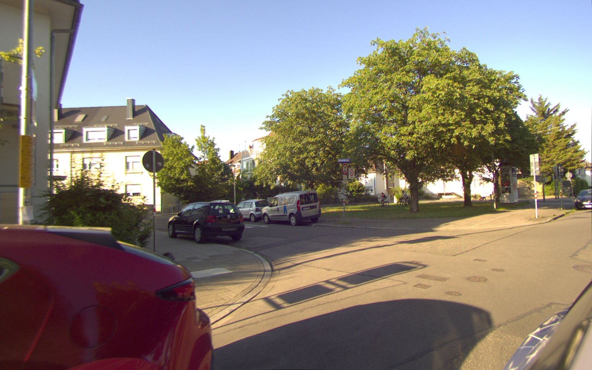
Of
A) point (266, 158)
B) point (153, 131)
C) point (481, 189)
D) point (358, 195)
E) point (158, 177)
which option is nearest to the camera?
point (266, 158)

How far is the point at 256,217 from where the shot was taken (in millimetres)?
21194

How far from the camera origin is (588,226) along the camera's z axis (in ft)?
35.8

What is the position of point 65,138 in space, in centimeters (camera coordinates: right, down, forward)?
(-2655, -488, 3591)

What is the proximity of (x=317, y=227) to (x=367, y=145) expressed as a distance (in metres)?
8.10

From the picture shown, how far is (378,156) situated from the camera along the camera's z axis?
77.2ft

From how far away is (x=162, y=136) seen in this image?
3688 cm

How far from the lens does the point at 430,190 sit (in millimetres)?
67361

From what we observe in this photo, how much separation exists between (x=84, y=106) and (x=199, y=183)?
21866 mm

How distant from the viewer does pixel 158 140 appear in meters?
34.6

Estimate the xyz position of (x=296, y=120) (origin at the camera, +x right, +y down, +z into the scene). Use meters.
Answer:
(0.35, -4.67, 24.34)

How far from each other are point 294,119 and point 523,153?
19.0 m

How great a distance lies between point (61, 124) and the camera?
37.9 metres

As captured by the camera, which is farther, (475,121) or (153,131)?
(153,131)

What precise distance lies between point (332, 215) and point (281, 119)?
9163mm

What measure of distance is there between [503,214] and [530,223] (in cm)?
391

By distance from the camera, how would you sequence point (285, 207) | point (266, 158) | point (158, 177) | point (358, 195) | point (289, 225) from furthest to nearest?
1. point (358, 195)
2. point (158, 177)
3. point (266, 158)
4. point (285, 207)
5. point (289, 225)

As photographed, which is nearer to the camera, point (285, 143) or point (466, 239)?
point (466, 239)

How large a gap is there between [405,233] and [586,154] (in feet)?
206

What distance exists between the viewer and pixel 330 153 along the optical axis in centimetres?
2427

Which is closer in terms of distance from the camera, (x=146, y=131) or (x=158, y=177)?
(x=158, y=177)

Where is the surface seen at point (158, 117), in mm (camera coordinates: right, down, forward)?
(-18234, -8476, 41913)

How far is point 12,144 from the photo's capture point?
26.9ft
